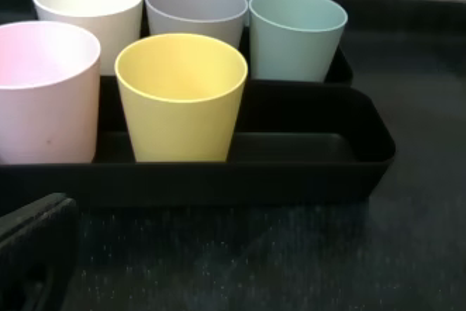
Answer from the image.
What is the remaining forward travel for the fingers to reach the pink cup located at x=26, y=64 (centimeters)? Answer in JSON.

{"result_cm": 17.3}

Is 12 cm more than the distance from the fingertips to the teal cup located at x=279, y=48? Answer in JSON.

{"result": false}

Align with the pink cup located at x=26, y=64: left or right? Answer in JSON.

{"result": "left"}

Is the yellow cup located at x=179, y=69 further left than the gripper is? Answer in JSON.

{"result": true}

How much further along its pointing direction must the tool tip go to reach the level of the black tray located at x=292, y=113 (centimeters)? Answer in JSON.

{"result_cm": 23.5}

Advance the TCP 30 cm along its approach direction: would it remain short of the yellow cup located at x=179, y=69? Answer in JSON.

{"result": false}

